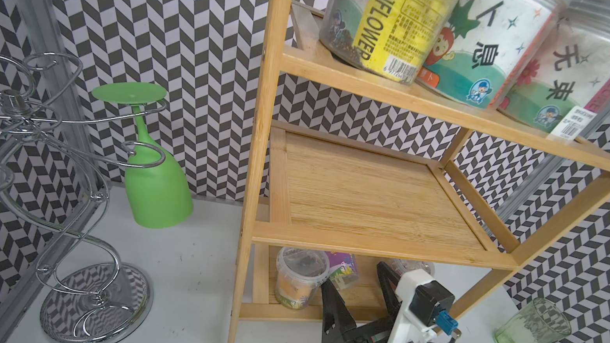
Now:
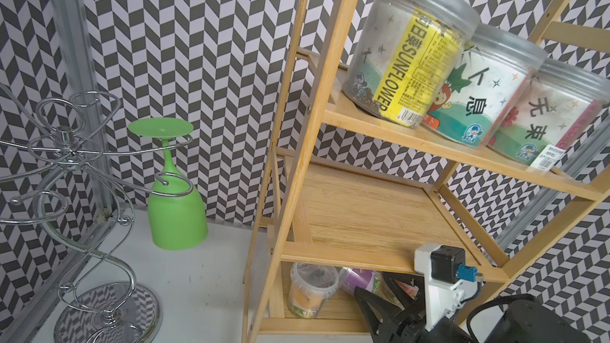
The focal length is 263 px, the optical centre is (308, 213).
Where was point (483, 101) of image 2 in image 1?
[494, 48]
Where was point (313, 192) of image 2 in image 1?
[299, 167]
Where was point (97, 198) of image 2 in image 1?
[81, 177]
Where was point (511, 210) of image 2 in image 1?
[518, 181]
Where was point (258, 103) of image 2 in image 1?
[243, 68]
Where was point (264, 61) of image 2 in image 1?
[247, 19]
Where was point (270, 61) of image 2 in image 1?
[253, 18]
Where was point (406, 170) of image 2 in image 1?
[404, 139]
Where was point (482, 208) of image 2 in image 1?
[487, 179]
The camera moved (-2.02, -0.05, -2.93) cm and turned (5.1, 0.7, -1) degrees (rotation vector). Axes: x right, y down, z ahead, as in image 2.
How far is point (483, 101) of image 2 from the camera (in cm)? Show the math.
Same point in image 1: (494, 48)
Lens distortion: small, but non-square pixels can throw off triangulation
Depth by eye ≈ 22.6 cm
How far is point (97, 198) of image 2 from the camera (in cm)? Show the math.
Same point in image 1: (81, 177)
Lens distortion: small
Without the rotation = (81, 177) rotated by (-5.1, -0.7, 1) degrees = (78, 196)
Disparity in x = 78 − 97 = -19 px
Pixels from centre = 78 − 308 = -230 px
Depth = (focal length × move right − pixels from centre × move ahead) / disparity = (263 × (-2.02) − (-230) × (-2.93)) / (-19) = (-531.26 − 673.9) / (-19) = -1205.16 / (-19) = 63.4 cm
